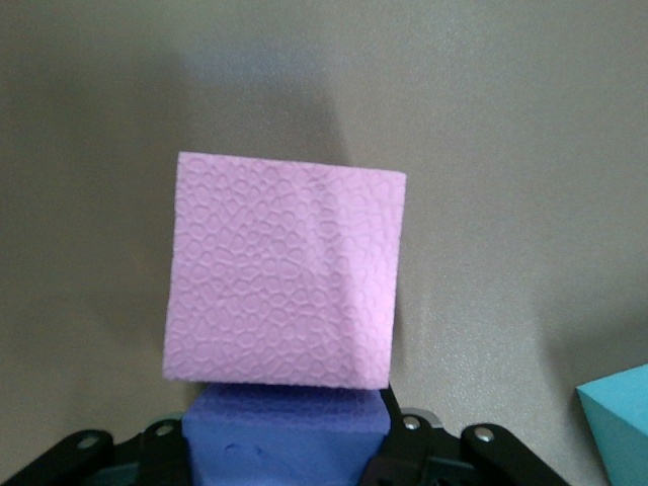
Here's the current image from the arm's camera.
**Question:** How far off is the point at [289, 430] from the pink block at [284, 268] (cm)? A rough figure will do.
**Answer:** Roughly 4 centimeters.

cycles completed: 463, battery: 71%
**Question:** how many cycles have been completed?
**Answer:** 463 cycles

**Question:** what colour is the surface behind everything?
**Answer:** greyish beige

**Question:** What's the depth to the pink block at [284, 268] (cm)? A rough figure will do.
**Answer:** Roughly 10 centimeters.

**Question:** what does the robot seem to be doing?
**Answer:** stacking blocks

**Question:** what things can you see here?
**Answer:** three foam blocks and a black gripper

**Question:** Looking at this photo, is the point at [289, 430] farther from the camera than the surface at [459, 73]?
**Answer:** No.

